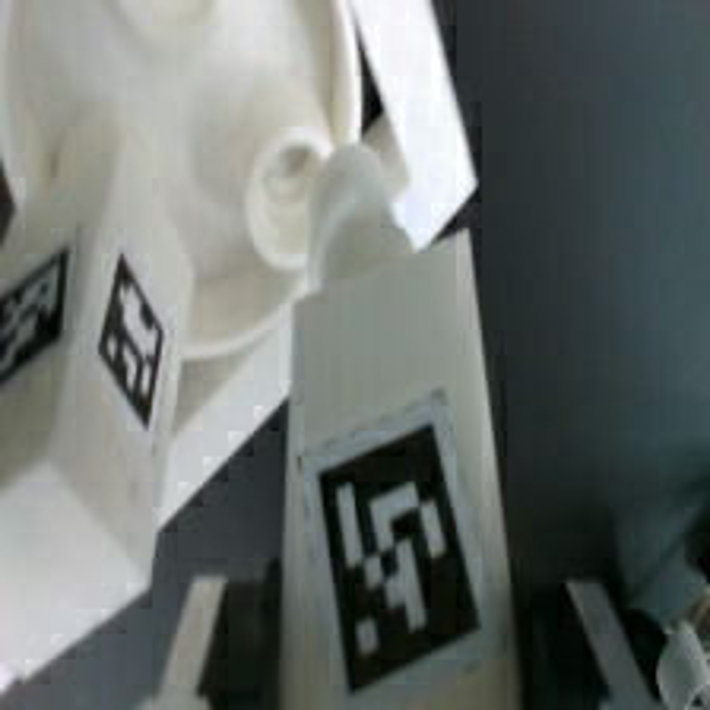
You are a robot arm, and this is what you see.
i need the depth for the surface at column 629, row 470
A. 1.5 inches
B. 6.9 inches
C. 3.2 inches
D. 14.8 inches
D
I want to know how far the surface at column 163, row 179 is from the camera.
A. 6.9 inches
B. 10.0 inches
A
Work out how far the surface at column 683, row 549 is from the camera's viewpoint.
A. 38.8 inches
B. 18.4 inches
B
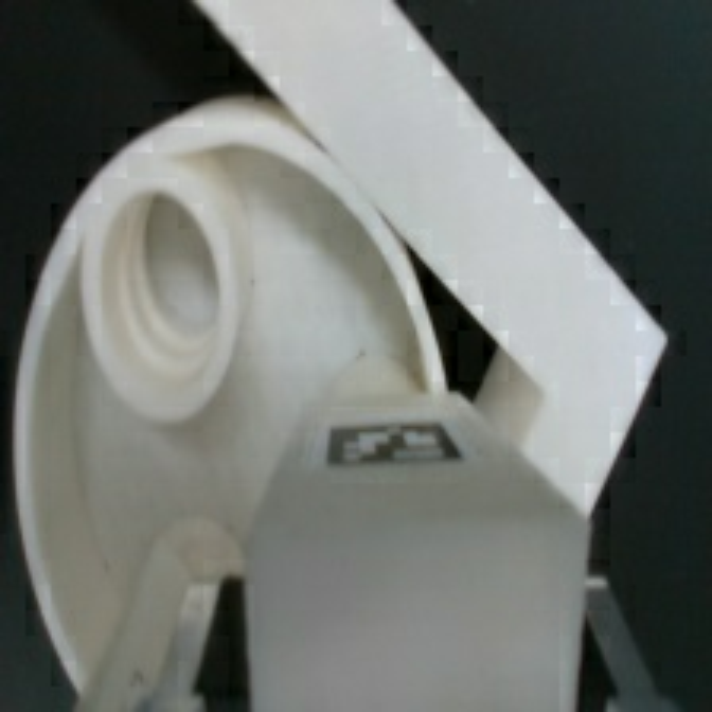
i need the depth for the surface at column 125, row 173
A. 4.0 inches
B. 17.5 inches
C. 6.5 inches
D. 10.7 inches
A
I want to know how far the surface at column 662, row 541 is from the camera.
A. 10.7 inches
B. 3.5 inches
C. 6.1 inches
C
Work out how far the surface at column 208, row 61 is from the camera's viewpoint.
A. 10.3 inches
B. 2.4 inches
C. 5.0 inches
C
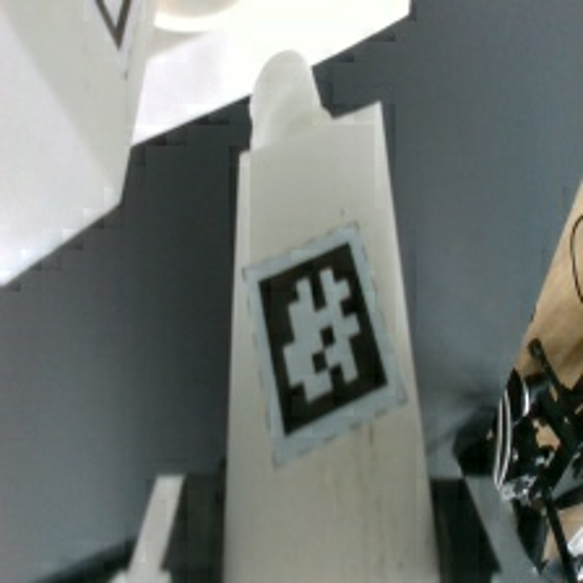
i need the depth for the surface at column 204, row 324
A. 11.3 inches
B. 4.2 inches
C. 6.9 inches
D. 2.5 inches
A
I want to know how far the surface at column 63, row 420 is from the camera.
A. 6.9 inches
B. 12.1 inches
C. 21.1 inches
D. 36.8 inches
B
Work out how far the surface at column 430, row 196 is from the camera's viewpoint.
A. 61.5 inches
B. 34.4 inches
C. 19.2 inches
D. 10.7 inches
D
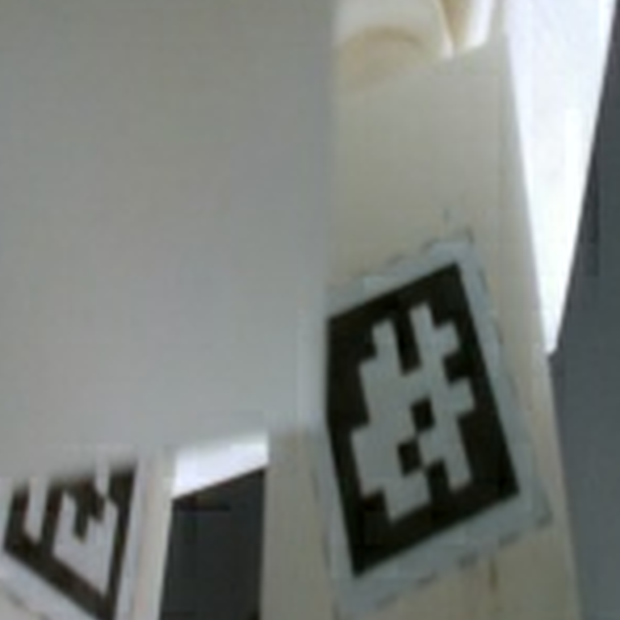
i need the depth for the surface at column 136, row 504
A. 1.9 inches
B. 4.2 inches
B
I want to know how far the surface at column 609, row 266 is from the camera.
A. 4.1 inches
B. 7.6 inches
B
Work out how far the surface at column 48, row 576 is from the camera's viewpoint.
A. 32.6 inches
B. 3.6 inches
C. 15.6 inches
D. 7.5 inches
B
